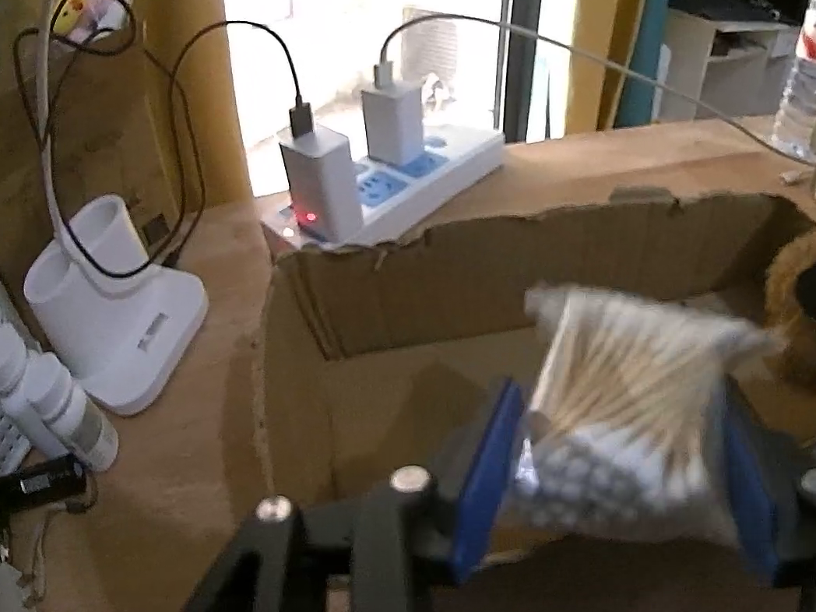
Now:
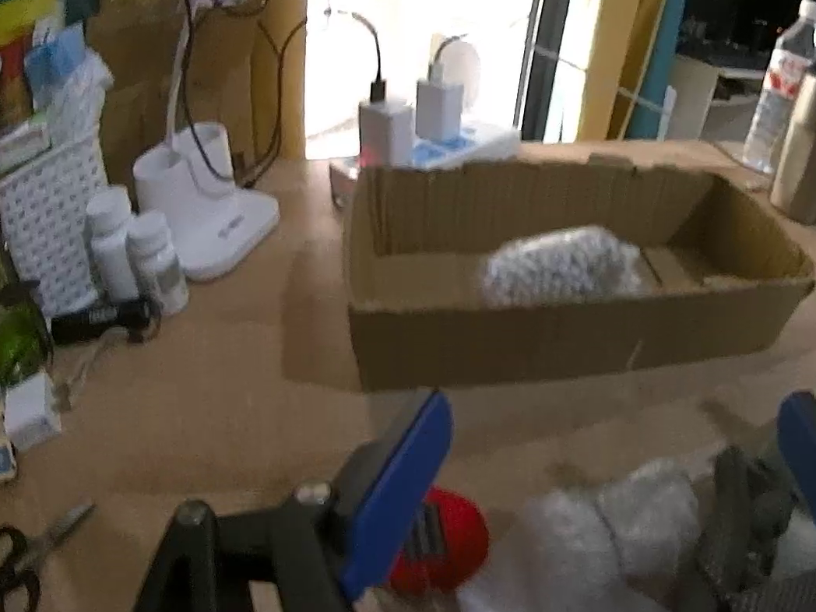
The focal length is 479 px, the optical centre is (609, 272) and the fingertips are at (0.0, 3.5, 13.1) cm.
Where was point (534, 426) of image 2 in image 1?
out of view
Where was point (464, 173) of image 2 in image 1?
[426, 244]
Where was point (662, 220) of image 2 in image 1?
[708, 261]
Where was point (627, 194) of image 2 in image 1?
[665, 235]
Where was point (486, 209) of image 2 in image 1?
[467, 281]
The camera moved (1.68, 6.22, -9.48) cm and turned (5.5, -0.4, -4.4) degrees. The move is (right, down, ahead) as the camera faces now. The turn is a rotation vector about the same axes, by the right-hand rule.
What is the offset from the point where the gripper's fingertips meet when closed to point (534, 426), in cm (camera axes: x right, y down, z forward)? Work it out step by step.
Match in image 1: out of view, so can't triangulate
Depth: about 22.8 cm
Right of the camera: about -3.8 cm
Down from the camera: about 7.7 cm
Offset = (right, down, depth) - fingertips = (-3.8, 7.7, 22.8) - (0.0, 3.5, 13.1) = (-3.8, 4.2, 9.7) cm
Is that point where the fingertips would close? no
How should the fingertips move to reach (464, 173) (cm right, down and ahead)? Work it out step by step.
Match in image 1: (426, 244)
Lens distortion: small
Without the rotation = (426, 244) rotated by (-5.5, 0.4, 4.4) degrees = (431, 276)
Parallax in y = 276 - 173 = 103 px
Pixels from centre = 276 - 272 = 4 px
Depth = (focal length * move down - pixels from centre * move ahead) / parallax = (479 * 6.22 - 4 * (-9.48)) / 103 = (2979.38 - (-37.92)) / 103 = 3017.3 / 103 = 29.3 cm
Right of the camera: about -9.3 cm
Down from the camera: about -6.4 cm
Offset = (right, down, depth) - fingertips = (-9.3, -6.4, 29.3) - (0.0, 3.5, 13.1) = (-9.3, -9.9, 16.2) cm
Is that point where the fingertips would close? no
